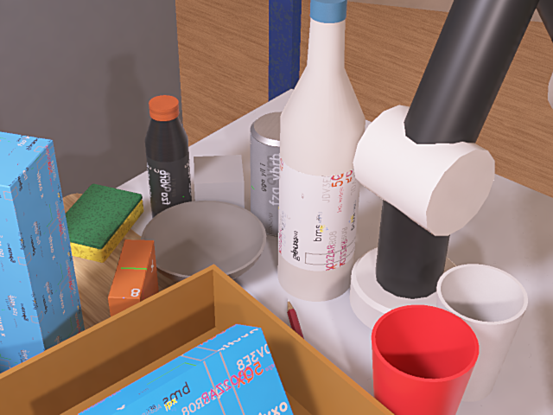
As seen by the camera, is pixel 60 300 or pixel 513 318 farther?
pixel 60 300

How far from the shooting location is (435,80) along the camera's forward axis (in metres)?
0.697

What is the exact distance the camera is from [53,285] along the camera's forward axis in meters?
0.715

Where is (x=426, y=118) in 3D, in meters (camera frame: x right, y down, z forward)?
(0.124, -0.074, 0.704)

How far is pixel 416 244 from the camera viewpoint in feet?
2.479

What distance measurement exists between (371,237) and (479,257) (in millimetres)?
115

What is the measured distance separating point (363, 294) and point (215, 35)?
8.510ft

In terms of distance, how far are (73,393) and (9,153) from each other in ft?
0.693

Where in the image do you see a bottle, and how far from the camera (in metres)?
[167,156], 0.879 metres

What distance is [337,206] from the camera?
77.4 centimetres

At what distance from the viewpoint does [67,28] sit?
1.150 meters

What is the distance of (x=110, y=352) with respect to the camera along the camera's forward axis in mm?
724

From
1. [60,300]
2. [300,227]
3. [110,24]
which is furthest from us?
[110,24]

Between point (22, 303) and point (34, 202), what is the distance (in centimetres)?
8.9

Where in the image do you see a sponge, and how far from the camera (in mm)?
(101, 220), 899 mm

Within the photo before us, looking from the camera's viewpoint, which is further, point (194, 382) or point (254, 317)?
point (254, 317)

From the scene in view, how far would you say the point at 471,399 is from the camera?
0.738 metres

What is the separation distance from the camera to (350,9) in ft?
11.381

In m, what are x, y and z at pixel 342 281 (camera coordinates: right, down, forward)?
(0.065, 0.073, 0.838)
